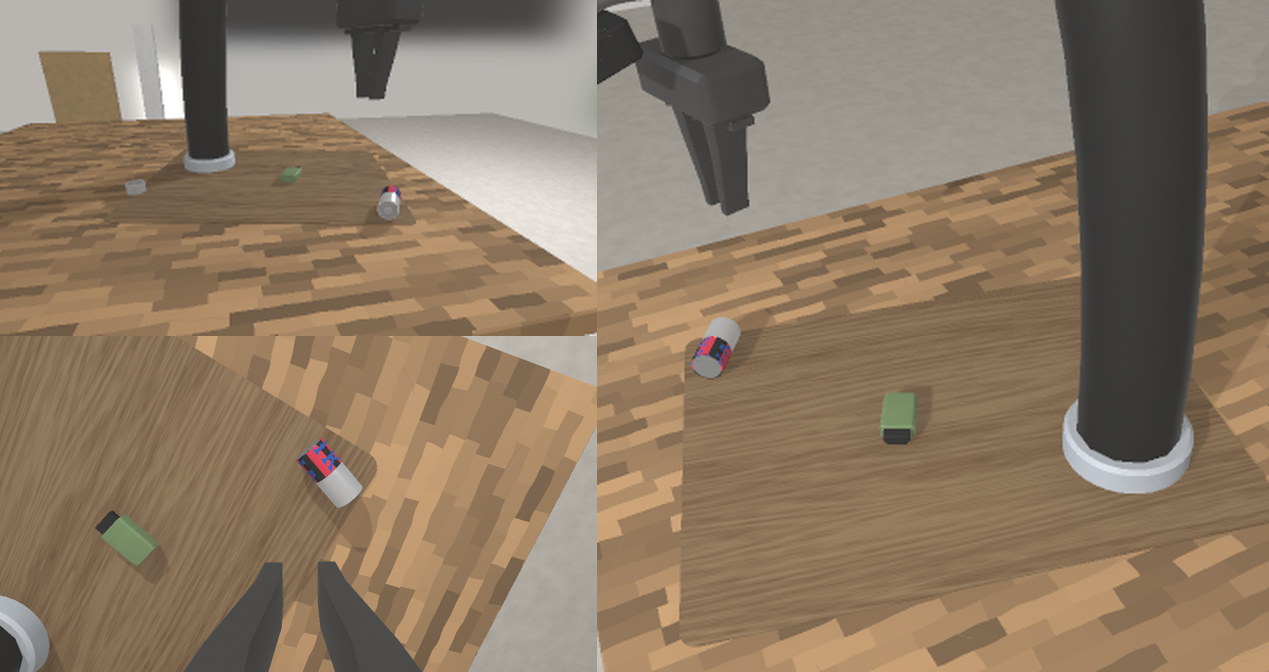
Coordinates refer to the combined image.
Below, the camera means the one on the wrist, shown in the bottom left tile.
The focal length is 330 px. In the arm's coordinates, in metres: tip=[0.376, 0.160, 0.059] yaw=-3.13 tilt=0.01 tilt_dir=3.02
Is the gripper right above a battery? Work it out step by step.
Battery: at (329, 473)
Where the gripper would land: (296, 500)
Gap right in the image ≈ 0.024 m
Gap up in the image ≈ 0.026 m
Image right, in the arm's axes = (cos(yaw), sin(yaw)) = (cos(-3.13), sin(-3.13)) = (-1.000, -0.012)
Image up, in the arm's axes = (-sin(yaw), cos(yaw)) = (0.012, -1.000)
Move = gap right × image right + gap up × image up = 0.024 × (-1.000, -0.012) + 0.026 × (0.012, -1.000) = (-0.024, -0.026) m
New position = tip + move = (0.376, 0.160) + (-0.024, -0.026) = (0.352, 0.134) m
Distance to move = √((-0.024)² + (-0.026)²) = 0.035 m
Lined up (within 0.02 m)? 0.035 ≥ 0.02, so no
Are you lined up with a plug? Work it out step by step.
Plug: at (126, 537)
Where the gripper would land: (296, 500)
Gap right in the image ≈ -0.139 m
Gap up in the image ≈ -0.025 m
Image right, in the arm's axes = (cos(yaw), sin(yaw)) = (cos(-3.13), sin(-3.13)) = (-1.000, -0.012)
Image up, in the arm's axes = (-sin(yaw), cos(yaw)) = (0.012, -1.000)
Move = gap right × image right + gap up × image up = -0.139 × (-1.000, -0.012) + (-0.025) × (0.012, -1.000) = (0.139, 0.027) m
New position = tip + move = (0.376, 0.160) + (0.139, 0.027) = (0.515, 0.187) m
Distance to move = √(0.139² + 0.027²) = 0.142 m
Lined up (within 0.02 m)? 0.142 ≥ 0.02, so no
